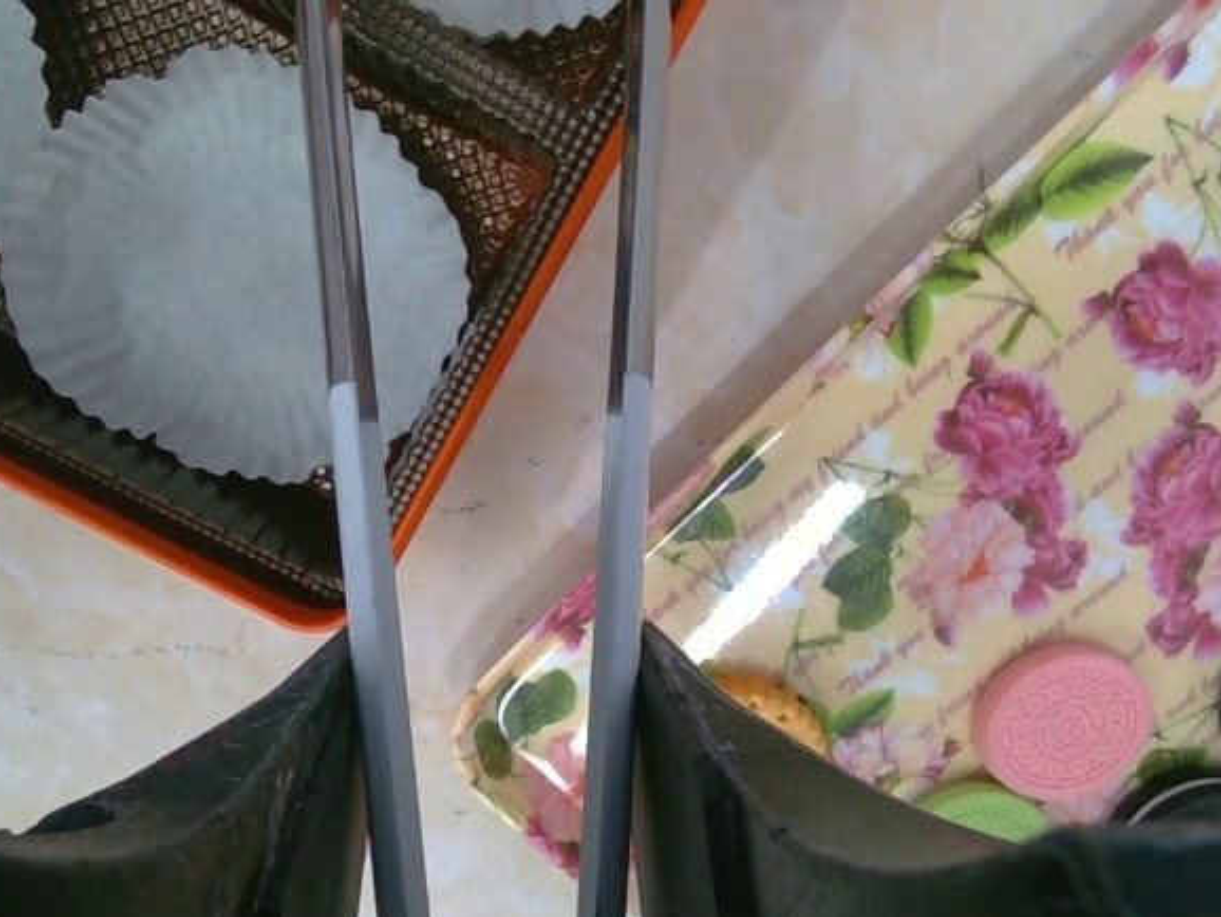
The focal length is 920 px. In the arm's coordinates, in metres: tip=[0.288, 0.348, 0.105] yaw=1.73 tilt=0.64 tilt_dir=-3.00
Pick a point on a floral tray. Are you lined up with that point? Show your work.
Floral tray: pixel (985, 341)
Spot straight below the gripper: (507, 516)
Gap right in the image ~ 0.115 m
Gap up in the image ~ 0.045 m
Image right, in the arm's axes = (cos(yaw), sin(yaw)) = (cos(1.73), sin(1.73)) = (-0.159, 0.987)
Image up, in the arm's axes = (-sin(yaw), cos(yaw)) = (-0.987, -0.159)
Move = gap right * image right + gap up * image up = 0.115 * (-0.159, 0.987) + 0.045 * (-0.987, -0.159) = (-0.063, 0.106) m
New position = tip + move = (0.288, 0.348) + (-0.063, 0.106) = (0.225, 0.454) m
Length of the move = sqrt((-0.063)**2 + 0.106**2) = 0.123 m
Lined up (within 0.02 m)? 0.123 >= 0.02, so no
